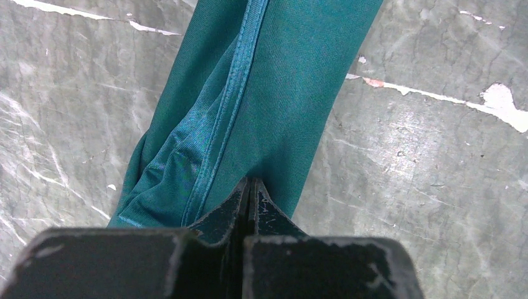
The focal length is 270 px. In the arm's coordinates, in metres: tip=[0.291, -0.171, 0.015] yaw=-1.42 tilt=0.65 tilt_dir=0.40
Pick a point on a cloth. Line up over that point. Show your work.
Cloth: pixel (266, 54)
Spot straight below the gripper: (255, 177)
Gap right in the image ≈ 0.007 m
Gap up in the image ≈ 0.067 m
Image right, in the arm's axes = (cos(yaw), sin(yaw)) = (cos(-1.42), sin(-1.42)) = (0.150, -0.989)
Image up, in the arm's axes = (-sin(yaw), cos(yaw)) = (0.989, 0.150)
Move = gap right × image right + gap up × image up = 0.007 × (0.150, -0.989) + 0.067 × (0.989, 0.150) = (0.067, 0.003) m
New position = tip + move = (0.291, -0.171) + (0.067, 0.003) = (0.358, -0.168) m
Distance to move = √(0.067² + 0.003²) = 0.067 m
Lined up to begin with (within 0.02 m)? 0.067 ≥ 0.02, so no
